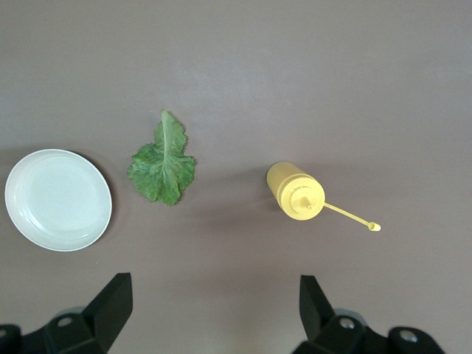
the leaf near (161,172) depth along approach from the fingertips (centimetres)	37.4
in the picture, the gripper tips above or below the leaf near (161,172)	below
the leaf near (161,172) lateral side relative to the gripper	left
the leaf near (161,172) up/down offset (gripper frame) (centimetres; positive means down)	-2.7
